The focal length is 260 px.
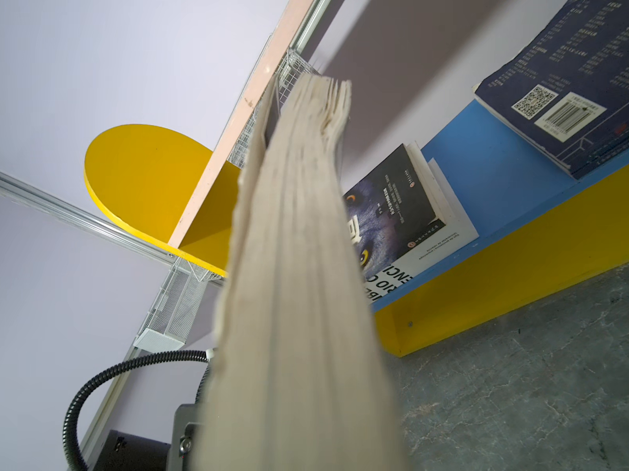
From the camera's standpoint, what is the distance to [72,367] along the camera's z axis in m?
0.625

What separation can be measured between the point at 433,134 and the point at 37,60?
857 mm

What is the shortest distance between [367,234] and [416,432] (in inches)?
11.16

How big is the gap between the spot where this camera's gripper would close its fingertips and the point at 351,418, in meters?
0.046

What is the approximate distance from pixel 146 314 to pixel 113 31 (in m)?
0.678

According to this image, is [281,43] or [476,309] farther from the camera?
[476,309]

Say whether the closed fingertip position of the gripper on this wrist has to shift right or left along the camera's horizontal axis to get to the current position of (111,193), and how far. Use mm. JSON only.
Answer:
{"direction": "left", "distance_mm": 225}

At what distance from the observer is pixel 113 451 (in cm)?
20.3

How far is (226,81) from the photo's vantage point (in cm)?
53.3

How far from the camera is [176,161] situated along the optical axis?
37.1 centimetres

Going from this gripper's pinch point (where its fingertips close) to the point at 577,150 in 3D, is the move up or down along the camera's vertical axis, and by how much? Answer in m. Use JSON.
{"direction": "up", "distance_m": 0.108}

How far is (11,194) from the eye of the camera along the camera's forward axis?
707mm

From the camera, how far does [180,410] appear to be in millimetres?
181

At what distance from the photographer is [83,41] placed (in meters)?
0.486

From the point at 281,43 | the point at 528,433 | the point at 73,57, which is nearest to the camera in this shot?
the point at 281,43

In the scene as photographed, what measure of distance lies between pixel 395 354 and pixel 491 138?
0.335m

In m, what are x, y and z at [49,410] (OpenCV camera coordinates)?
(-0.596, 0.369, 0.569)

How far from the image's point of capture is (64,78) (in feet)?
1.747

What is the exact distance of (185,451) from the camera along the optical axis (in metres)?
0.167

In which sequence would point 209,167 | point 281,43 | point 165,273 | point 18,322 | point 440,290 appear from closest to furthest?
1. point 281,43
2. point 209,167
3. point 440,290
4. point 18,322
5. point 165,273

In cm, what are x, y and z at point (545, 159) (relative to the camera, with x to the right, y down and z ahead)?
(22.1, -6.9, 26.7)

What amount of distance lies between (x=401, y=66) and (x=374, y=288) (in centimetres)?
40.5

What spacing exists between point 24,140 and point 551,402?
1.130 metres

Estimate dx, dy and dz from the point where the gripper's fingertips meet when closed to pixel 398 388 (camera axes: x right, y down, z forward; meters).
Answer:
(0.143, 0.188, 0.357)

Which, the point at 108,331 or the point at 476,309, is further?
the point at 108,331

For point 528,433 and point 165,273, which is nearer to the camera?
point 528,433

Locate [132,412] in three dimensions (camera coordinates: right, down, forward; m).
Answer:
(-0.457, 0.414, 0.647)
